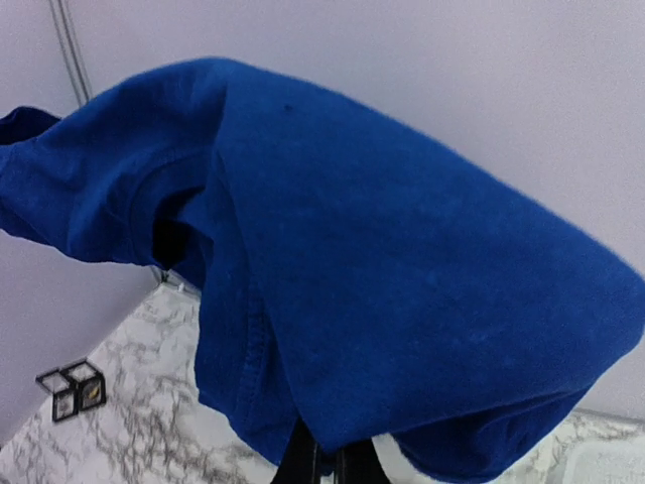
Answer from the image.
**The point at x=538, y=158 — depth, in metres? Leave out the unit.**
0.277

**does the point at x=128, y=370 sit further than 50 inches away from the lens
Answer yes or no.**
no

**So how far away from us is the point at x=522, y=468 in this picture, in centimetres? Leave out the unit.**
36.5

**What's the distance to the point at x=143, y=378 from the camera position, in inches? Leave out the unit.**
23.7

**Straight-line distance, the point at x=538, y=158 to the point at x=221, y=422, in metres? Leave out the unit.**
0.582

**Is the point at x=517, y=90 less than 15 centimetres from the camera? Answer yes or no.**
no

